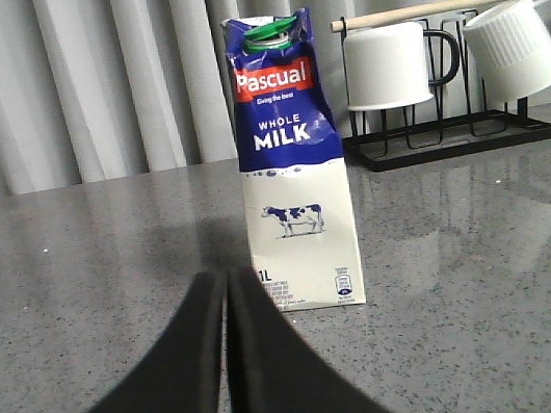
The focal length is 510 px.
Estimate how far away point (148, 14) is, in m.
0.727
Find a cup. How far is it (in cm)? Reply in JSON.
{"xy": [386, 57], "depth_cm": 56.1}
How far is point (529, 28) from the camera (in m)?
0.565
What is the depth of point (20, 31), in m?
0.736
